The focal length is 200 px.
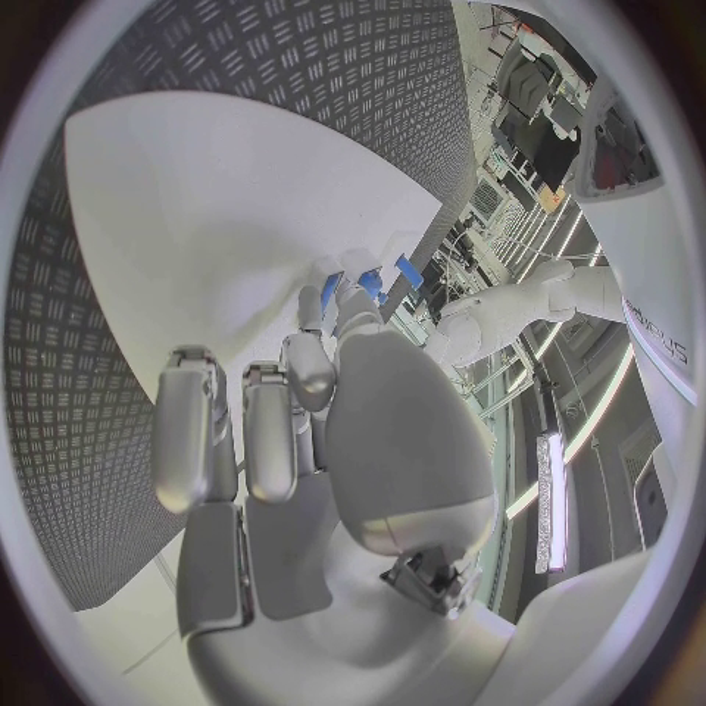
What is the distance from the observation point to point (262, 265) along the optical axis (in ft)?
0.306

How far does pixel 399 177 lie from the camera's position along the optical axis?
0.137 m

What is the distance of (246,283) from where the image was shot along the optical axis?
0.302 feet

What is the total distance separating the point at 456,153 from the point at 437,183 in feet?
0.155

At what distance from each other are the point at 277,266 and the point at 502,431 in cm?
283.3

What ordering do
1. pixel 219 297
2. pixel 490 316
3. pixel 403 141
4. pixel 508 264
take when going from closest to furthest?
pixel 219 297
pixel 403 141
pixel 490 316
pixel 508 264

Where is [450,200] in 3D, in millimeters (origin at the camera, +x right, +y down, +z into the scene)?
(200, -233, 309)

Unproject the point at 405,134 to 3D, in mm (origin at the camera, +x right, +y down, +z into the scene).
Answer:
(42, -125, 106)

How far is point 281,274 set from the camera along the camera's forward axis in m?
0.109

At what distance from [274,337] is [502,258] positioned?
3.608 m

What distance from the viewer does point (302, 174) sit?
0.250 feet

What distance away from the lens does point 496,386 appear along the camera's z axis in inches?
86.51

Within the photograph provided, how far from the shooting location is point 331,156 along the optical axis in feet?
0.264

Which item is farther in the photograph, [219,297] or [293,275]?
[293,275]

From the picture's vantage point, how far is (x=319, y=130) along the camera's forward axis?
6.6 centimetres

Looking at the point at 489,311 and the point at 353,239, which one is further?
the point at 489,311

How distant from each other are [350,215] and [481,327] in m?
0.361

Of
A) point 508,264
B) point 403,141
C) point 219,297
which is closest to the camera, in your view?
point 219,297

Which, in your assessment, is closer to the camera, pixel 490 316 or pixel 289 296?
pixel 289 296

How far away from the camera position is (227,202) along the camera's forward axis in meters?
0.059

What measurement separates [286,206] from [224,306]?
1.97 inches

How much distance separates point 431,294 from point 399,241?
1541 millimetres

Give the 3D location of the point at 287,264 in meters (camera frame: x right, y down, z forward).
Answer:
(-0.034, -0.041, 0.108)
